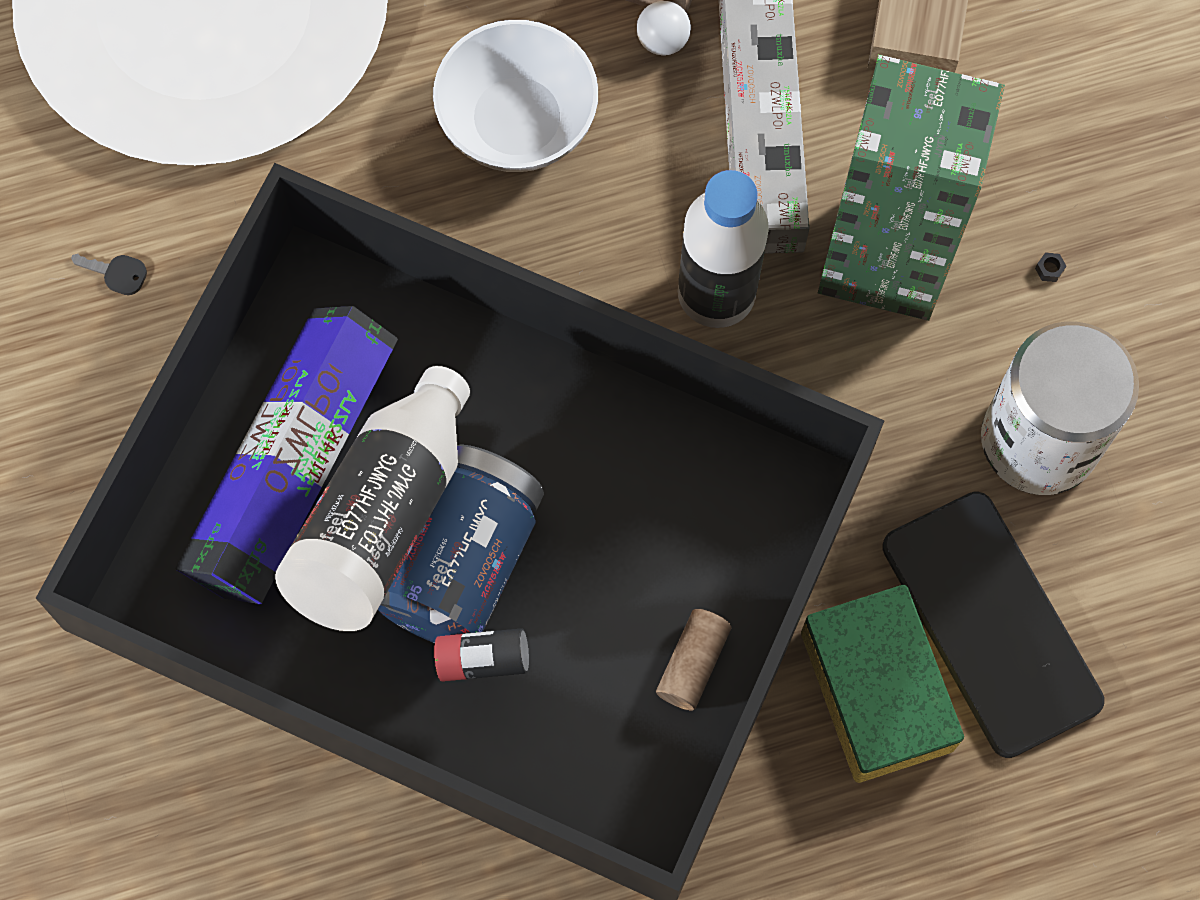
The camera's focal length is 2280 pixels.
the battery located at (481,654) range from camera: 1.29 metres
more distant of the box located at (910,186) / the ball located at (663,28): the ball
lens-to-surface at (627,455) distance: 1.40 metres
